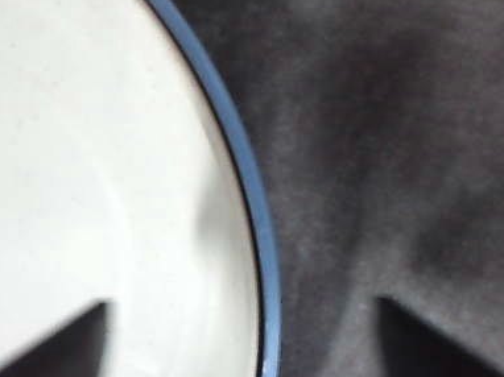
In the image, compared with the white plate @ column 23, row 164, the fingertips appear lower.
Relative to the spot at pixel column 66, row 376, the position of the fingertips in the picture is higher.
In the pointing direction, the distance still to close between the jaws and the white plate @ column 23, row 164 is 40 mm.
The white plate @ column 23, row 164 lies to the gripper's left.
